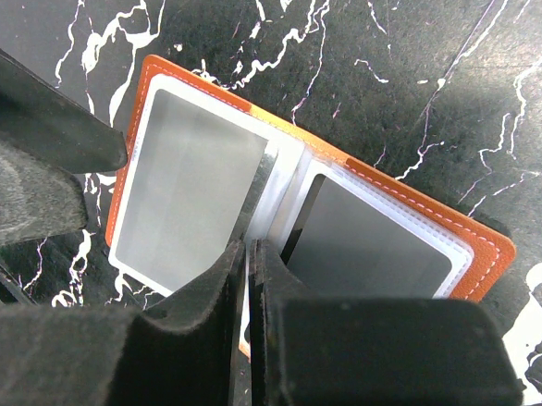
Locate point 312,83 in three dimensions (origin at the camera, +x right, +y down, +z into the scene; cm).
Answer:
(1.5, -4.3, 13.1)

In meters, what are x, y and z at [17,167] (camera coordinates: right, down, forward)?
(-0.054, -0.007, 0.076)

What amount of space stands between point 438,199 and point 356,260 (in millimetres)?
34

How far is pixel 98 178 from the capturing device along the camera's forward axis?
0.649ft

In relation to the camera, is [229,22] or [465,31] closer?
[465,31]

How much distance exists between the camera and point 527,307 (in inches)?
4.44

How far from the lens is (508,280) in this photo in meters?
0.114

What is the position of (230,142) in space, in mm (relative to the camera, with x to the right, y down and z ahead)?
(-15, -23, 140)

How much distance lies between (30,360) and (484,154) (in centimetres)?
12.0

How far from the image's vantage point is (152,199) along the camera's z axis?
6.24 inches

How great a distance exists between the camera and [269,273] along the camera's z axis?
4.09 inches

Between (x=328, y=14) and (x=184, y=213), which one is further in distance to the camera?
(x=184, y=213)

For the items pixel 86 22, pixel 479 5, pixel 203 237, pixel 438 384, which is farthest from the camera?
pixel 86 22

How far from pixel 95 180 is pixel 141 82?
0.067 meters

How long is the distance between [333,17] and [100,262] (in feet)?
0.591

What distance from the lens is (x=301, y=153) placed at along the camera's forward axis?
0.435 feet

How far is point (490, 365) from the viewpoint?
0.031 meters

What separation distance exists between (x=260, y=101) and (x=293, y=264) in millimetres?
65

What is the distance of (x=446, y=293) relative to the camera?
4.56 inches

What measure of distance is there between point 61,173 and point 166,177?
0.238 feet

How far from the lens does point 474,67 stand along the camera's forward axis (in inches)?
4.23

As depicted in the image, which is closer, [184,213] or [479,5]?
[479,5]

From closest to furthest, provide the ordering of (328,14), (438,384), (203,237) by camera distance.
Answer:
(438,384), (328,14), (203,237)
